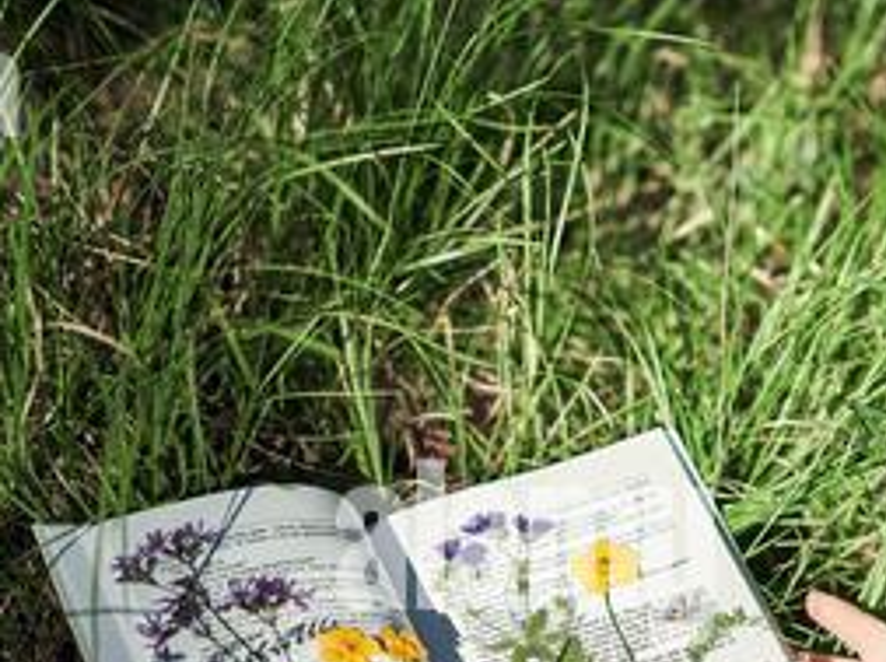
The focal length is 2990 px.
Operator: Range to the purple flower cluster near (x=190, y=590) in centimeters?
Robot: 115.8 centimeters
